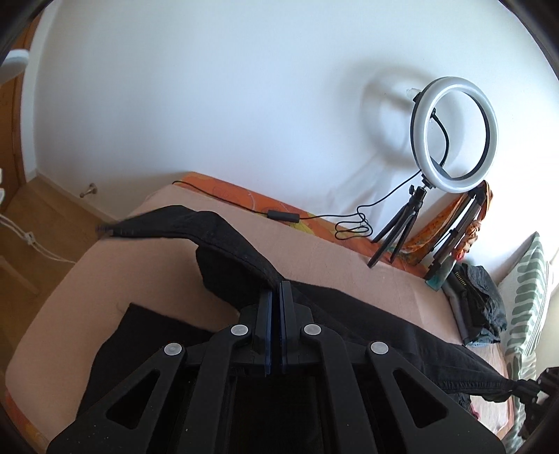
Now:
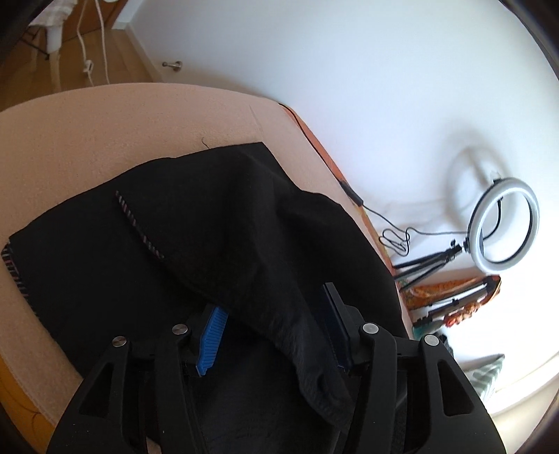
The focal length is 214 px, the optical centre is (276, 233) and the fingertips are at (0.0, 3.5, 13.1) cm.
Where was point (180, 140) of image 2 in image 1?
[104, 321]
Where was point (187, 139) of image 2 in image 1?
[107, 314]
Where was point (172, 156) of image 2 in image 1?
[108, 337]
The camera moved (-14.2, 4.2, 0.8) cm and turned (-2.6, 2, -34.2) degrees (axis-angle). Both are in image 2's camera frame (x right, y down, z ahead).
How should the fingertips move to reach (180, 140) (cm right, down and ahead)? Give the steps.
In image 1: (104, 321)
Lens distortion: too large to triangulate
Estimated depth ≈ 15.8 cm
Right of the camera ≈ -8.2 cm
Down from the camera ≈ -7.9 cm
From the fingertips = (right, down, depth) - fingertips = (-8.2, -7.9, 15.8) - (0.0, 3.5, 13.1) = (-8.2, -11.4, 2.7) cm
Is that point where the fingertips would close? no
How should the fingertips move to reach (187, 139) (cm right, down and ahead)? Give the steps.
In image 1: (107, 314)
Lens distortion: too large to triangulate
Estimated depth ≈ 16.5 cm
Right of the camera ≈ -7.9 cm
Down from the camera ≈ -8.3 cm
From the fingertips = (right, down, depth) - fingertips = (-7.9, -8.3, 16.5) - (0.0, 3.5, 13.1) = (-7.9, -11.8, 3.4) cm
Is that point where the fingertips would close? no
